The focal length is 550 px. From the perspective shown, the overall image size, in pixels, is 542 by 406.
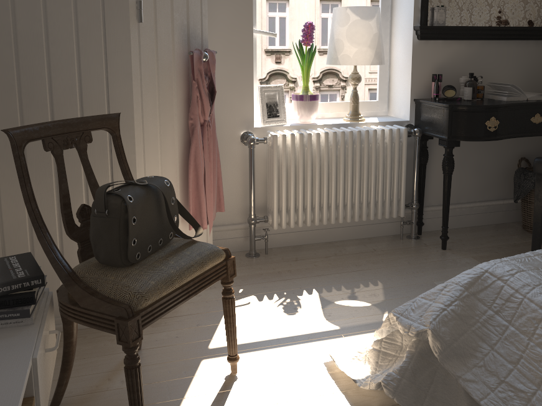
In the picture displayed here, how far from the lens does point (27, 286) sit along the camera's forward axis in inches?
56.2

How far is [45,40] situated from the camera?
1.98 meters

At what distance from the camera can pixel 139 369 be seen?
5.04ft

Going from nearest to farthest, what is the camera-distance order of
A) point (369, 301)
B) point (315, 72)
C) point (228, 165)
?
1. point (369, 301)
2. point (228, 165)
3. point (315, 72)

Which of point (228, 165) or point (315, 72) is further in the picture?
point (315, 72)

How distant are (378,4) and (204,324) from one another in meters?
2.14

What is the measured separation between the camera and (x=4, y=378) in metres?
1.19

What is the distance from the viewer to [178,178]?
2453 mm

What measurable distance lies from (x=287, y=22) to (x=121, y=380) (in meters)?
2.10

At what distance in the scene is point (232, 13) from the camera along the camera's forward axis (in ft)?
9.07

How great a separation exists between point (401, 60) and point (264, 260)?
1.44 metres

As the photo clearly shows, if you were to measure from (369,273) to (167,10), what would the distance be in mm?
1601

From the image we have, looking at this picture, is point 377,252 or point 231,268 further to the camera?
point 377,252

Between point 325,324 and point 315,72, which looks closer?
point 325,324

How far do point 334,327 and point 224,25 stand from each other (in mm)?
1576

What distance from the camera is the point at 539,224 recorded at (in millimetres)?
2749

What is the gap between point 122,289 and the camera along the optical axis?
1.54 meters

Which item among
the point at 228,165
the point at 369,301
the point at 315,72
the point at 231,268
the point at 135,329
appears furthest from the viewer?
the point at 315,72

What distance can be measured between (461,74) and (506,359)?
7.16 feet

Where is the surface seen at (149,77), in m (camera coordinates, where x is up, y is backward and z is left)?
(0.51, -2.18, 0.49)

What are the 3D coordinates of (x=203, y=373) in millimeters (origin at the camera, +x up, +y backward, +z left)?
(-592, -1999, 235)

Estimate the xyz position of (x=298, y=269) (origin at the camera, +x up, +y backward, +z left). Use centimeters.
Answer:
(-34, -287, -14)

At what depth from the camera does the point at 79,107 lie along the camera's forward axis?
2083mm
